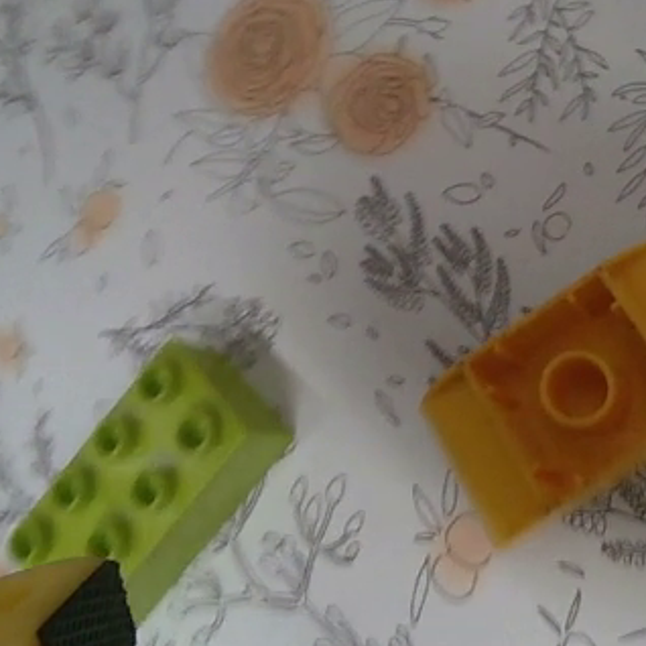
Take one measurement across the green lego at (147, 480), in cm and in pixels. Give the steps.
Real span ~ 3.5 cm
Edge pixels: (92, 434), (212, 535)
Span in pixels = sqrt((212 - 92)**2 + (535 - 434)**2) = 157 px
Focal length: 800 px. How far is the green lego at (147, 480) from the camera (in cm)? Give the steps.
Depth = focal length * real span / span in pixels = 800 * 3.5 / 157 = 17.8 cm
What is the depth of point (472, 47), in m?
0.188
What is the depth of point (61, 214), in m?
0.229
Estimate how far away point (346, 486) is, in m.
0.175
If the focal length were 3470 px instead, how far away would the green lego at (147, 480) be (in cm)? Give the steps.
Depth = focal length * real span / span in pixels = 3470 * 3.5 / 157 = 77.4 cm
